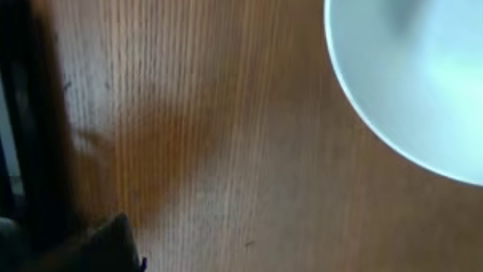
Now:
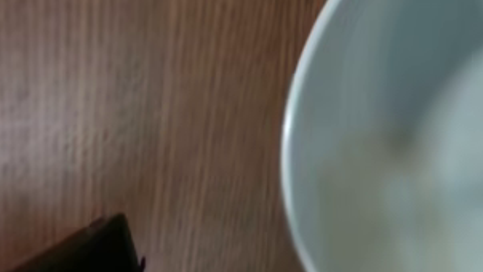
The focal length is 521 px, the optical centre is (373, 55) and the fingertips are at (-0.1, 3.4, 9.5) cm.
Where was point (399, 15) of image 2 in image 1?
out of view
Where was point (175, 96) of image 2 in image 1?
[252, 6]
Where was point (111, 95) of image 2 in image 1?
[211, 5]
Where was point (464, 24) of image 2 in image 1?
out of view
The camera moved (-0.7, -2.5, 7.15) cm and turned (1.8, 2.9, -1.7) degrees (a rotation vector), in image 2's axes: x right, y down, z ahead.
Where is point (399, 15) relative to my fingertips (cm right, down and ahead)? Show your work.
Match in image 1: out of view, so can't triangulate
Estimated depth ≈ 11.9 cm
Right of the camera = (x − centre x) × depth ÷ focal length = (399 − 373) × 11.9 ÷ 521 = 0.6 cm
Down from the camera = (y − centre y) × depth ÷ focal length = (15 − 55) × 11.9 ÷ 521 = -0.9 cm
From the fingertips = (right, down, depth) − fingertips = (0.6, -0.9, 11.9) − (-0.1, 3.4, 9.5) = (0.7, -4.3, 2.4) cm
Between the fingers? no
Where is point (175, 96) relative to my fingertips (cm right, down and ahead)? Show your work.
Match in image 1: (252, 6)
Lens distortion: small
Corrected for the turn = (252, 6) rotated by (-1.8, -2.9, 1.7) degrees = (225, 18)
Parallax in y = 18 − 96 = -78 px
Pixels from centre = 18 − 55 = -37 px
Depth = (focal length × move down − pixels from centre × move ahead) ÷ parallax = (521 × (-2.5) − (-37) × 7.15) ÷ (-78) = (-1302.5 − (-264.55)) ÷ (-78) = -1037.95 ÷ (-78) = 13.3 cm
Right of the camera = (x − centre x) × depth ÷ focal length = (175 − 373) × 13.3 ÷ 521 = -5.1 cm
Down from the camera = (y − centre y) × depth ÷ focal length = (96 − 55) × 13.3 ÷ 521 = 1.0 cm
From the fingertips = (right, down, depth) − fingertips = (-5.1, 1.0, 13.3) − (-0.1, 3.4, 9.5) = (-5.0, -2.4, 3.8) cm
Between the fingers? no
